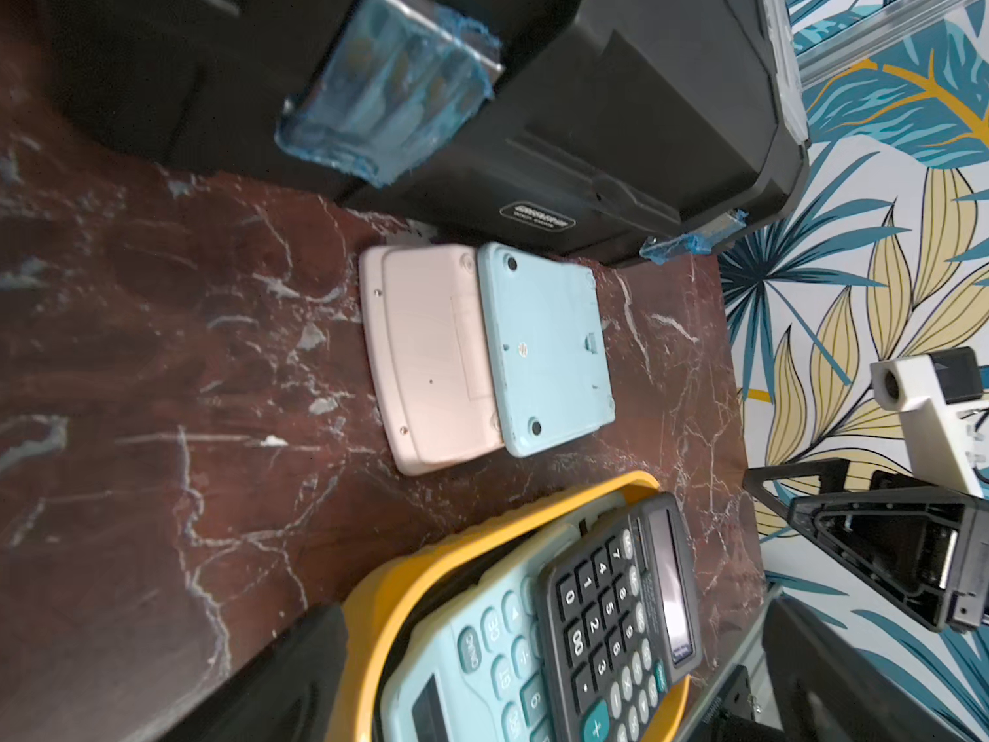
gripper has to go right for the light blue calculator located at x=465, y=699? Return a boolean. False
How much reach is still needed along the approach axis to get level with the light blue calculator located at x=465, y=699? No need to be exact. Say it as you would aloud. Forty-five millimetres.
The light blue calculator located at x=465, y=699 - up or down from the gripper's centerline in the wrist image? Down.
